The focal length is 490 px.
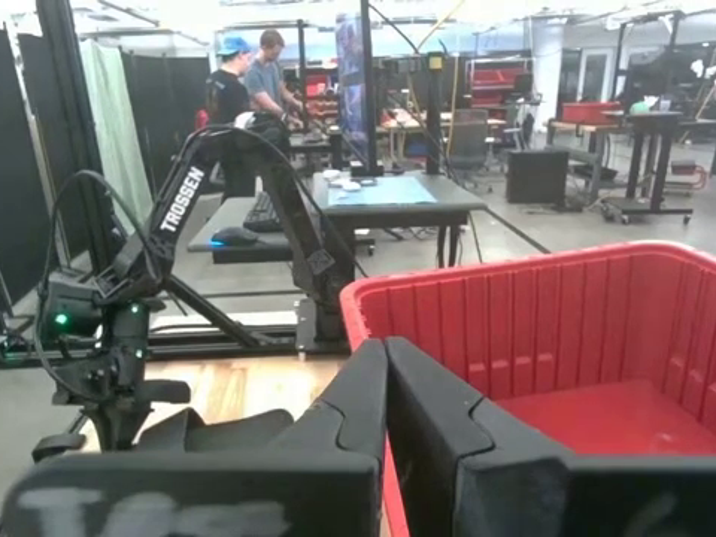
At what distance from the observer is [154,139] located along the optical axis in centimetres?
425.3

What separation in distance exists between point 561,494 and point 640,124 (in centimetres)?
483.3

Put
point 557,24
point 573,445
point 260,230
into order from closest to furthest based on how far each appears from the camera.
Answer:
point 573,445
point 260,230
point 557,24

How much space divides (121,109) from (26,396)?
248.9 cm

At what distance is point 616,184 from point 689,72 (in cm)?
115.0

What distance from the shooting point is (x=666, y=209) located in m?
4.188

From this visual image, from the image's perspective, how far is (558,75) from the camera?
469.4cm

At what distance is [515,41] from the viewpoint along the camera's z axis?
181.72 inches

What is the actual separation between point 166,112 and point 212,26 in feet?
2.848

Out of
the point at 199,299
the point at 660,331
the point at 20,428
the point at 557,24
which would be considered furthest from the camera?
the point at 557,24

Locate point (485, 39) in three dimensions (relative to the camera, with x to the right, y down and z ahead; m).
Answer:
(1.198, -2.159, 4.604)

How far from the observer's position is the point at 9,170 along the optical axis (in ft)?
9.352

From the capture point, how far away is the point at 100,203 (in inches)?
28.58

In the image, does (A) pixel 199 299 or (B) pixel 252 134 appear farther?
(A) pixel 199 299

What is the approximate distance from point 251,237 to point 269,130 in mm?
577

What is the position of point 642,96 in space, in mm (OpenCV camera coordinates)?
(2628, -1596, 4564)

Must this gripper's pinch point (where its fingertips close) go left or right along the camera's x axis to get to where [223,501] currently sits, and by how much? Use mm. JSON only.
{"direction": "left", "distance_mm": 16}

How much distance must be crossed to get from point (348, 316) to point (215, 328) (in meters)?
0.441

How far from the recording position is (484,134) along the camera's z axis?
4.770 m

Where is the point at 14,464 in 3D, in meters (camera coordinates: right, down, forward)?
(-1.257, 0.717, 1.701)

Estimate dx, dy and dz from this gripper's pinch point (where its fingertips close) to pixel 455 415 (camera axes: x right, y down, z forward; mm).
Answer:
(8, 2, -40)

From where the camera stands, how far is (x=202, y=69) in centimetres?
424.4

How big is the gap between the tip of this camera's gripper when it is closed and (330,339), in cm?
74.0

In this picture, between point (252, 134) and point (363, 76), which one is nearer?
point (252, 134)

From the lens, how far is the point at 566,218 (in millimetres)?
4308

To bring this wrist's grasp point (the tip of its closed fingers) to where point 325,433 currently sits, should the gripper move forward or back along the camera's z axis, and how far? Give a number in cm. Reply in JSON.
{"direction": "back", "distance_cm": 4.6}

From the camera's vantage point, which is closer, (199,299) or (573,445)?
(573,445)
